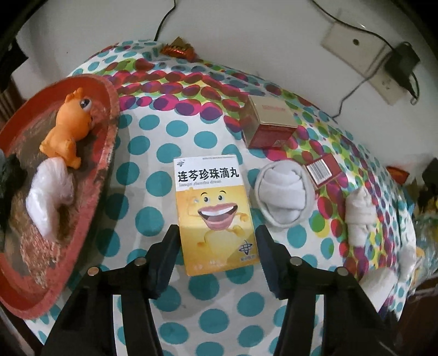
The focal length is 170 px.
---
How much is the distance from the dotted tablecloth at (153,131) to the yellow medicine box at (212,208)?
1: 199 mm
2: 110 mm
2
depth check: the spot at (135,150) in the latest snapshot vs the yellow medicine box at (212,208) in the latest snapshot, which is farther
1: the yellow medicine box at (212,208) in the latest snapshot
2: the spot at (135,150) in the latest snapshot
2
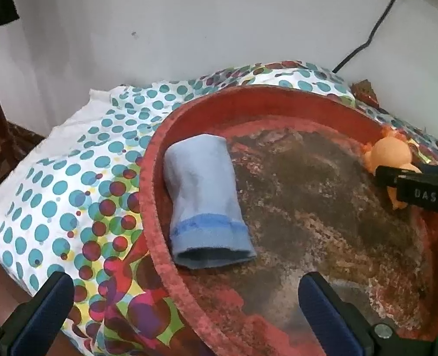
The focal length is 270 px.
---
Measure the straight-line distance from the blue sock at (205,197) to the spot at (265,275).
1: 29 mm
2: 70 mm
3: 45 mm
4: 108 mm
2
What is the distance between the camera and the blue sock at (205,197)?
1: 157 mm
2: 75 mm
1
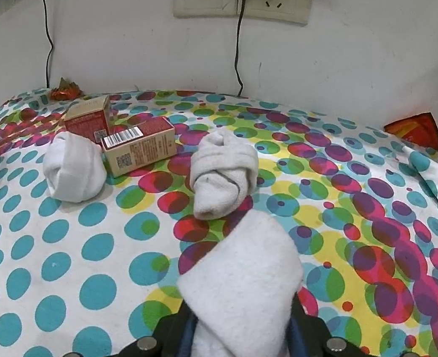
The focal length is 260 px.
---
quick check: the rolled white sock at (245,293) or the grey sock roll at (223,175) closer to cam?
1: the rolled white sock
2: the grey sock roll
1
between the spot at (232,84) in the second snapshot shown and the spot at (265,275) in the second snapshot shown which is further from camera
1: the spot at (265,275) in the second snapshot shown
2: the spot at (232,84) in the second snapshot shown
2
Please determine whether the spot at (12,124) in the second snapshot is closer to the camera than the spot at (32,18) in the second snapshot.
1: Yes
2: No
2
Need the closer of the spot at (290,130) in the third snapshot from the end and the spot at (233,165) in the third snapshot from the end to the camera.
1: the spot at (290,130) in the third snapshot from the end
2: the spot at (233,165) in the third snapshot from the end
2
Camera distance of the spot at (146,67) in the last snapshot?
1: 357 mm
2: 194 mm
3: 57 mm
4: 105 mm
1
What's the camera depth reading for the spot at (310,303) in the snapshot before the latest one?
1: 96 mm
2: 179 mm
1
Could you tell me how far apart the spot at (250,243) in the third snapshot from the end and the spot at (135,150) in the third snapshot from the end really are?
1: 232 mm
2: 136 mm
2
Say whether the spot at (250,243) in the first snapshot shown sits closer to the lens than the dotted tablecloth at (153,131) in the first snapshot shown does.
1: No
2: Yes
2
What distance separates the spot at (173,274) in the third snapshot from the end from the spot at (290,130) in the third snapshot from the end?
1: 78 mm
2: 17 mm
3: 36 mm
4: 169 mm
4
